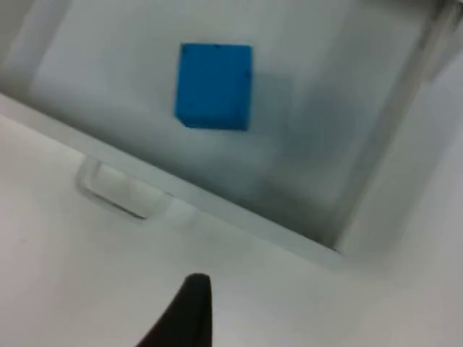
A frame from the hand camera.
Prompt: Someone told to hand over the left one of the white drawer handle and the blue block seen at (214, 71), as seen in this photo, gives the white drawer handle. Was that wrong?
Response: No

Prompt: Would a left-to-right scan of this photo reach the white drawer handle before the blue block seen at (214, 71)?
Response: Yes

